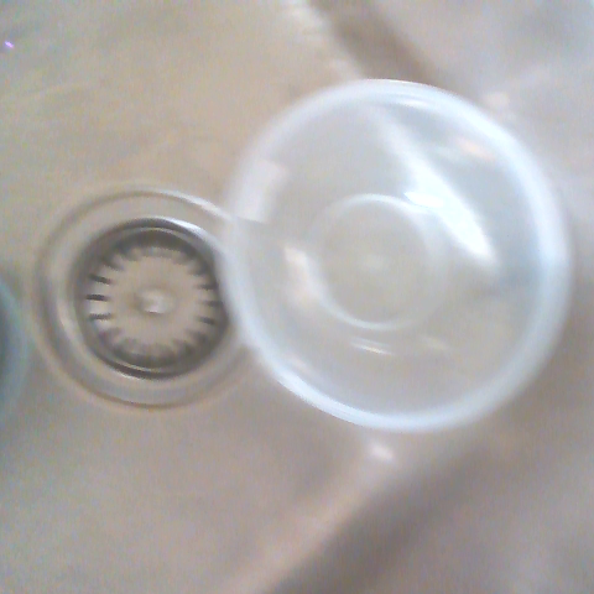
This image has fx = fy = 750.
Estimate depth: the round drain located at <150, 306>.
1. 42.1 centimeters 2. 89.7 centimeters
1. 42.1 centimeters
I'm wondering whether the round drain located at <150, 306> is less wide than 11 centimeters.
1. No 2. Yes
2. Yes
